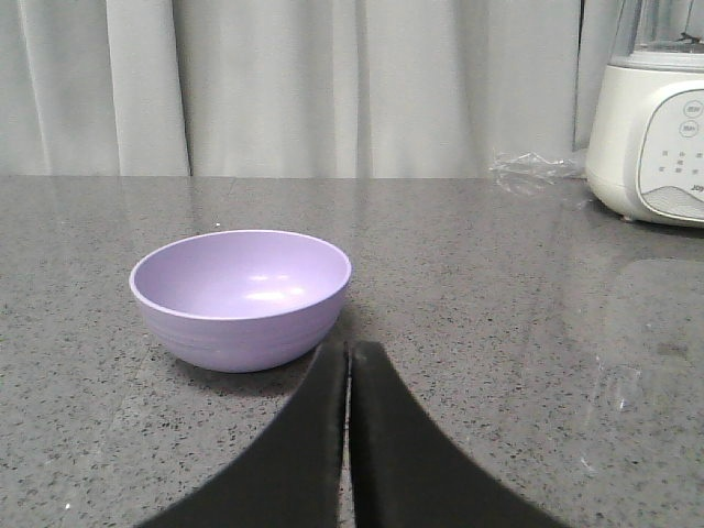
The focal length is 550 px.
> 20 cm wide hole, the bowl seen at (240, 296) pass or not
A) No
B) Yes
B) Yes
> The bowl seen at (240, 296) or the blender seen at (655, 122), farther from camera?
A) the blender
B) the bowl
A) the blender
